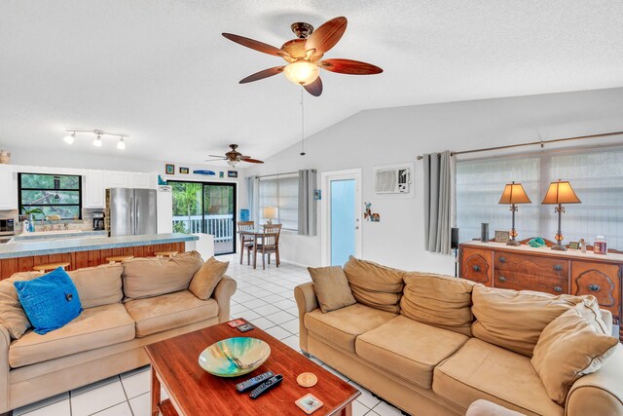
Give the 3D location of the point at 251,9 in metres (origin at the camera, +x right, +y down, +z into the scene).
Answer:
(-0.45, -1.48, 2.21)

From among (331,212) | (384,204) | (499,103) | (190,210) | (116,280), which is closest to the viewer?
(116,280)

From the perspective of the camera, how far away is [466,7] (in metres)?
1.90

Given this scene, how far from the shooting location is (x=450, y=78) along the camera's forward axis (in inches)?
122

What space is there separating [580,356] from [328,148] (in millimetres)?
4748

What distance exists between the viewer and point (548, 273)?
2.81 m

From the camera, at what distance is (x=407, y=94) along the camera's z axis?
386 centimetres

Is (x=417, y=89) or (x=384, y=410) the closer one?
(x=384, y=410)

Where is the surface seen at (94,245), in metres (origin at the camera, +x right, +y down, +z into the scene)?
(-2.42, 0.42, 3.31)

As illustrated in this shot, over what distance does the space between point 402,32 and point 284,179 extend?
4623mm

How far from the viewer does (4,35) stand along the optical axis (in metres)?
2.35

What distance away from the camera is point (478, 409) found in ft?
3.86

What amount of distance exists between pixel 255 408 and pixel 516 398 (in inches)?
49.4

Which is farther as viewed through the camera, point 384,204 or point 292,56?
point 384,204

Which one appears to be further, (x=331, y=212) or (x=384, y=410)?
(x=331, y=212)

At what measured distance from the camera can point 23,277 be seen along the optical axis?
7.52ft

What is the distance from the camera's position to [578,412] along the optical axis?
1246 millimetres

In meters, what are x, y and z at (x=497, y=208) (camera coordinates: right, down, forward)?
(2.29, 0.01, 3.65)

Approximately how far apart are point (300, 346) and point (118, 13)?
9.97 ft

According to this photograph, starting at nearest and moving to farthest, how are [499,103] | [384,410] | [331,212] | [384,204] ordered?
[384,410] → [499,103] → [384,204] → [331,212]

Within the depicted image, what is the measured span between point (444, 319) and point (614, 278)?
1.59 m

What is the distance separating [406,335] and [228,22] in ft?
9.04

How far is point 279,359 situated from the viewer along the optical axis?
70.1 inches
